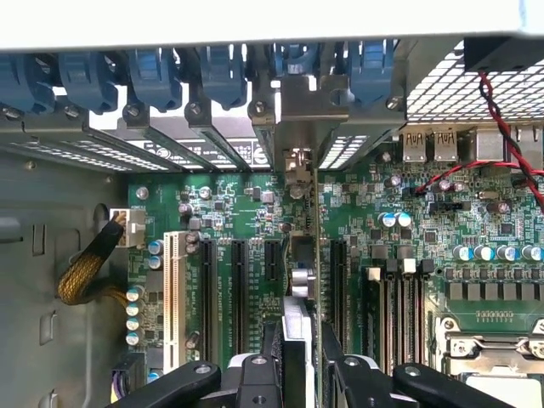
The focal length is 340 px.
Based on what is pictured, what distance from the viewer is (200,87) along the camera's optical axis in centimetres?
10.4

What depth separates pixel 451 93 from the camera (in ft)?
0.44

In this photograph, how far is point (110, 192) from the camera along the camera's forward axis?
0.21 m

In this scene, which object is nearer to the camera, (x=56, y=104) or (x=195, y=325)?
(x=56, y=104)

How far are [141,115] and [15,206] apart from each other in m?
0.08

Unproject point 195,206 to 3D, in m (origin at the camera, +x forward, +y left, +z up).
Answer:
(0.217, 0.049, 0.001)

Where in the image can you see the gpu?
[299, 272]

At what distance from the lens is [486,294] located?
0.20 meters

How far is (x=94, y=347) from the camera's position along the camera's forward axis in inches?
7.61

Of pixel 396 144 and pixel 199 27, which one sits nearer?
pixel 199 27

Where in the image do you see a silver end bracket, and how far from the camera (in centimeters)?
[297,119], 10.4 centimeters

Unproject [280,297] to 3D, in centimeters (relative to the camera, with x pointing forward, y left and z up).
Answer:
(21.3, -0.6, -5.7)

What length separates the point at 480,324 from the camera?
204mm

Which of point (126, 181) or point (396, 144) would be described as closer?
point (396, 144)

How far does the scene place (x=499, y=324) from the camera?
20.3 centimetres

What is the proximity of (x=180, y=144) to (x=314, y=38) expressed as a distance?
0.296 feet

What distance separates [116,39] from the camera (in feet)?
0.21

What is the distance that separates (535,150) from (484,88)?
0.11 meters

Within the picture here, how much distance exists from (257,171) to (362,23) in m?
0.16
